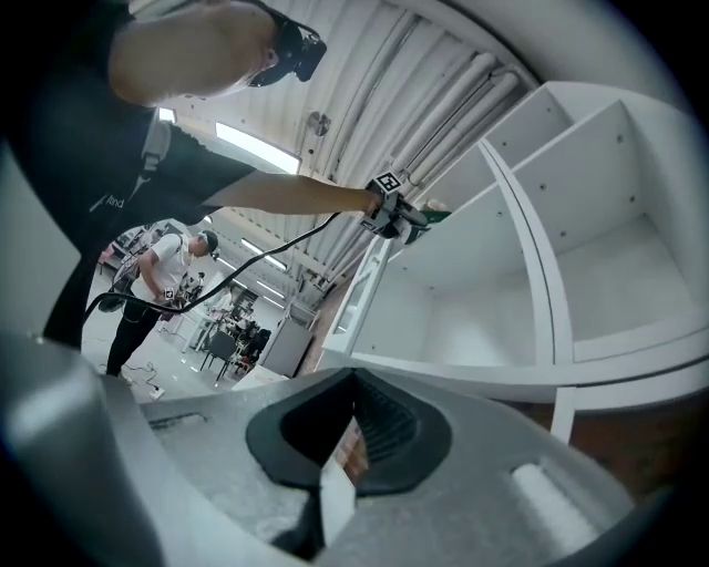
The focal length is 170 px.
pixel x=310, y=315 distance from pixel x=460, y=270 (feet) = 12
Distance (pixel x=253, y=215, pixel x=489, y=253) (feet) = 13
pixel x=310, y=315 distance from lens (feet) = 12
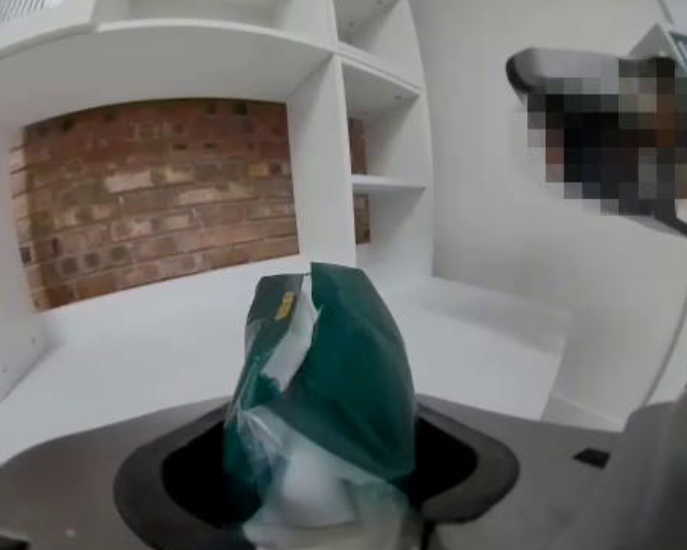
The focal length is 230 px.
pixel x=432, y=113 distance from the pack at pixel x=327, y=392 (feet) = 3
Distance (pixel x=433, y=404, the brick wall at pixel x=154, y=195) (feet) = 2
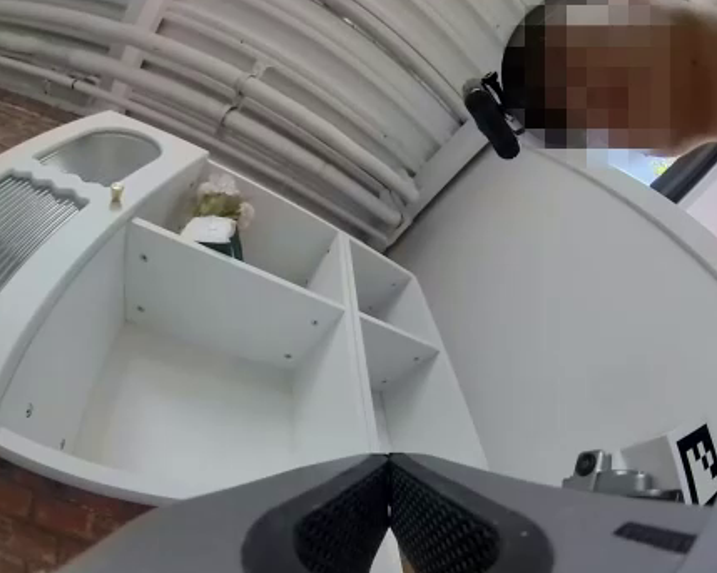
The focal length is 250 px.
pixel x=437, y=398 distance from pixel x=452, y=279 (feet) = 2
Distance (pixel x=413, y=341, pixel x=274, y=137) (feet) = 4
